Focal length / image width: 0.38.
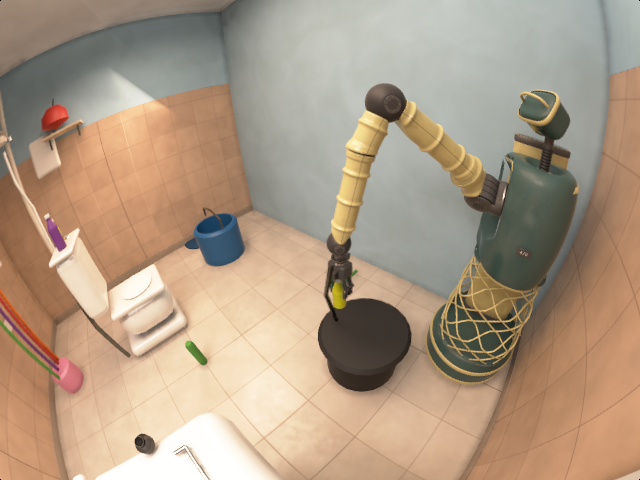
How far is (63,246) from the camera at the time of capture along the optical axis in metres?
0.781

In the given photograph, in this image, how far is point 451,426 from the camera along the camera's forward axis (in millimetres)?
826

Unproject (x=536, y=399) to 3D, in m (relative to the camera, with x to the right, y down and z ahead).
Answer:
(0.825, 0.608, 0.498)

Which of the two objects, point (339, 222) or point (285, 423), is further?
point (285, 423)

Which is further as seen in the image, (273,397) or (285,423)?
(273,397)

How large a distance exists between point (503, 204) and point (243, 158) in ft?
8.654

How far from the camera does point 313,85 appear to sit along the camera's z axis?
148.5 cm

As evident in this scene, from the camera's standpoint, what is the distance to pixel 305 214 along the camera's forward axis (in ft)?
7.493

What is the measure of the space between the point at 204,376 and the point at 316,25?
2.396 meters

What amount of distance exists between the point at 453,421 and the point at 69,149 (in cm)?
340.9

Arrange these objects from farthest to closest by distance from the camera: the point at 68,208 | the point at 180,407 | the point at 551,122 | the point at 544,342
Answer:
1. the point at 68,208
2. the point at 180,407
3. the point at 544,342
4. the point at 551,122

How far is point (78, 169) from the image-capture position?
1324 millimetres

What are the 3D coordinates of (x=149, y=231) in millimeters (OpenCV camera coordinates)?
(-1801, -90, 2099)

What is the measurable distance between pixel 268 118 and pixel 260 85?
1.105 ft

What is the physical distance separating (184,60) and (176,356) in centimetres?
265.4

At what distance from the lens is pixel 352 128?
1.466m

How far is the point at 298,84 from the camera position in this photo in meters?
1.567

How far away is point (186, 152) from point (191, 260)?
112.9cm

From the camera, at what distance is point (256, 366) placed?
1262mm

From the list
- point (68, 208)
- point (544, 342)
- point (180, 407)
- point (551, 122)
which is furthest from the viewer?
point (68, 208)

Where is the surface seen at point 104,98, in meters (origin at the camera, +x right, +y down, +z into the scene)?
(-1.947, -1.278, 1.269)

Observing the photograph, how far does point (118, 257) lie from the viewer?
6.196ft

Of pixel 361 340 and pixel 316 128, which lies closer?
pixel 361 340
